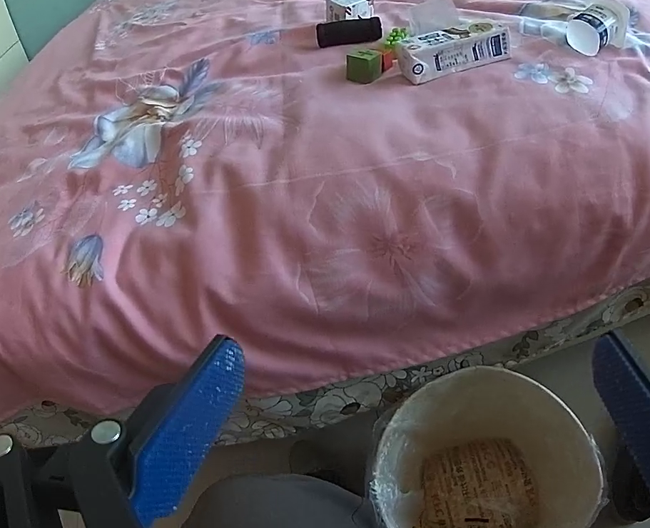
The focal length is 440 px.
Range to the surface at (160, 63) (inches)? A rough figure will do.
25 in
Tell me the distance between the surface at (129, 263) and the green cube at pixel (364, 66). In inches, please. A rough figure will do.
12 in
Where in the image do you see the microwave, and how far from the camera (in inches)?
This photo doesn't show any microwave.
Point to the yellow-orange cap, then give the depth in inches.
I'd need a view that shows the yellow-orange cap, and this one doesn't.
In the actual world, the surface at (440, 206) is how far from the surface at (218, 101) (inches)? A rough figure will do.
11 in
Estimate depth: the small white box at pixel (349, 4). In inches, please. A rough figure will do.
20 in
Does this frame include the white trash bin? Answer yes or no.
yes
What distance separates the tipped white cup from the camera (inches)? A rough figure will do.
14 in
